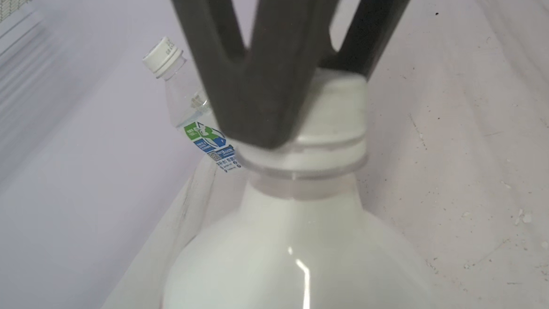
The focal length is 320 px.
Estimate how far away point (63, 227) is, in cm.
46.4
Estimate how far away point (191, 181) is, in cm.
54.5
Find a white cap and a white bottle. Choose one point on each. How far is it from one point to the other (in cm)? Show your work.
White cap: at (165, 52), depth ≈ 26.6 cm
White bottle: at (191, 113), depth ≈ 28.0 cm
Gap across the image ≈ 4.9 cm
Depth gap = 28.0 − 26.6 = 1.4 cm
Straight-line distance = √(gap across the image² + depth gap²) = √(4.9² + 1.4²) = 5.1 cm
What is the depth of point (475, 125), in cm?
27.0
